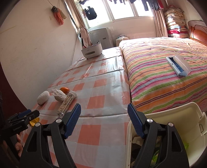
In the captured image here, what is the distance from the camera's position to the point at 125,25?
1906mm

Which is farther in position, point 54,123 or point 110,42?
point 110,42

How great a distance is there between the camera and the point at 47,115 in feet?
0.881

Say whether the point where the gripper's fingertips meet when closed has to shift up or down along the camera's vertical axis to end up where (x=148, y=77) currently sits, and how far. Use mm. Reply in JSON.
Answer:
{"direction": "up", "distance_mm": 66}

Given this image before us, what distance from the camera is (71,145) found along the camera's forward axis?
145 millimetres

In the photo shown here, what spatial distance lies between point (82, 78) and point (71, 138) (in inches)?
12.70

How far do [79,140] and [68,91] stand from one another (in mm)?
260

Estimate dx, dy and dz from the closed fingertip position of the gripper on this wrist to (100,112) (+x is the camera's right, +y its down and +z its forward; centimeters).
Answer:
(-1.1, 4.1, 8.6)

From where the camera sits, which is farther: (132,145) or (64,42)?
(64,42)

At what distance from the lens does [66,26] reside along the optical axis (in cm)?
102.5

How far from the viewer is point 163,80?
22.0 centimetres

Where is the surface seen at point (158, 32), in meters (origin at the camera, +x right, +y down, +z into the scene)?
(1.733, -1.673, 1.658)

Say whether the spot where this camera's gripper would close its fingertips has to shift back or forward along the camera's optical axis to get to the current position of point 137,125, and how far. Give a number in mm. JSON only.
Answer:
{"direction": "back", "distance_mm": 53}

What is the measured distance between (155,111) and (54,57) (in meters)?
1.086

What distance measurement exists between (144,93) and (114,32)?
8.315 ft

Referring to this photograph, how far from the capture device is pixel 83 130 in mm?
178

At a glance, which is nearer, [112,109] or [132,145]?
[132,145]

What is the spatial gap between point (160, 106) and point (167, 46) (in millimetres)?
688

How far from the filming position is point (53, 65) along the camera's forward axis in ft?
2.608

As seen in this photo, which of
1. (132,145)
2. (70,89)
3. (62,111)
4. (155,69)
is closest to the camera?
(132,145)

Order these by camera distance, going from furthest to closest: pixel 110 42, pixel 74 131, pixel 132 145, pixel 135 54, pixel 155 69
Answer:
pixel 110 42 > pixel 135 54 > pixel 155 69 > pixel 74 131 > pixel 132 145

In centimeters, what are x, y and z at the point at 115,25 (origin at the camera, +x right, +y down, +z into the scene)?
(36.8, -188.3, 196.1)

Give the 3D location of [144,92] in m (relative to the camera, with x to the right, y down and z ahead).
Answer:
(0.129, 0.025, 0.233)

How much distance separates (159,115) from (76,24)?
1860 millimetres

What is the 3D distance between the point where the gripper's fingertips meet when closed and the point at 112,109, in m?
0.091

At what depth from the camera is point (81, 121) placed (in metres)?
0.203

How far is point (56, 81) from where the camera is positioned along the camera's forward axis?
0.573 m
